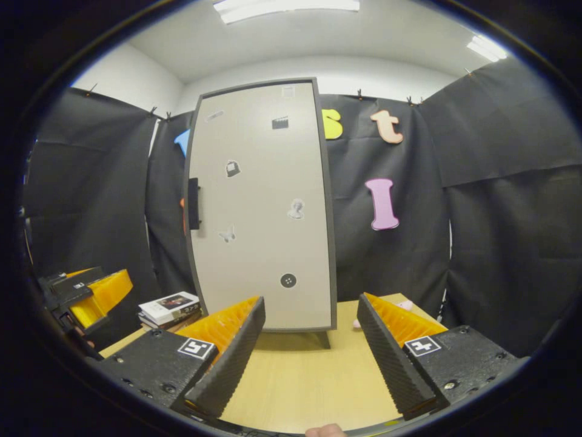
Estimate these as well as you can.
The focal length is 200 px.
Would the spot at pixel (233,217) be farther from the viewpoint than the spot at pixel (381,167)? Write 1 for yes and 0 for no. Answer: 0
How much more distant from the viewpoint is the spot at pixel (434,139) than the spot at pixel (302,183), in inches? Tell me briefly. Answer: Close to 14.7 in.
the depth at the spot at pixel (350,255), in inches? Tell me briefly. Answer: It's about 37.7 in away.
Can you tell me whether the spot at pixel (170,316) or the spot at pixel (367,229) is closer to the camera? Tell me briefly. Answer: Looks like the spot at pixel (170,316).
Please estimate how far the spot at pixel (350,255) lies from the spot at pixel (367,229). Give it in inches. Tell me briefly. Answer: I get 6.9 in.
